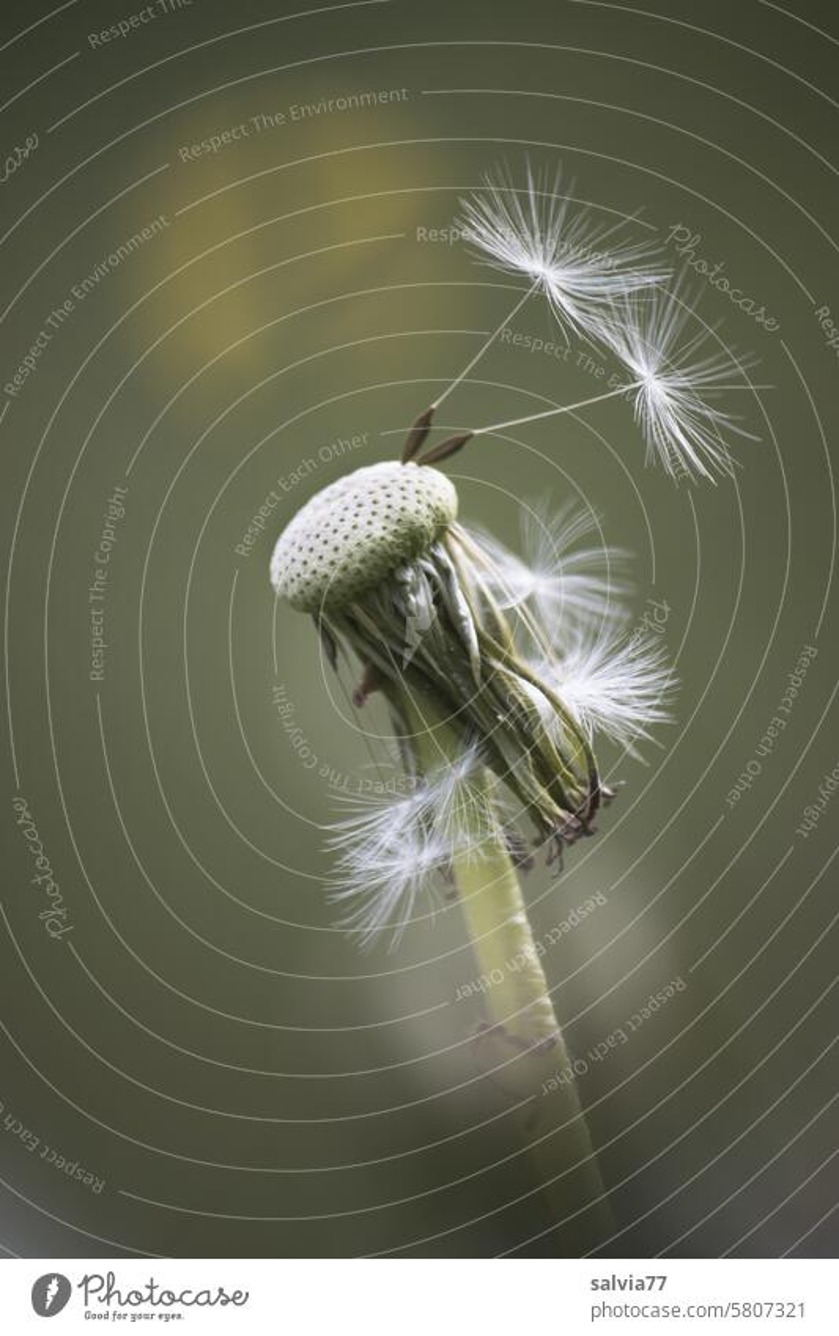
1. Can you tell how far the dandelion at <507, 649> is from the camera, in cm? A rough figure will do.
9 cm
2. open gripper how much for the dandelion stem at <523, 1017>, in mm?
4 mm
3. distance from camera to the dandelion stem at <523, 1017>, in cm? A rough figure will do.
10 cm
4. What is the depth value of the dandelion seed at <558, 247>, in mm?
100 mm
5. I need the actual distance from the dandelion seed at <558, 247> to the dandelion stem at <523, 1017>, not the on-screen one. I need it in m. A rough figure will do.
0.04 m
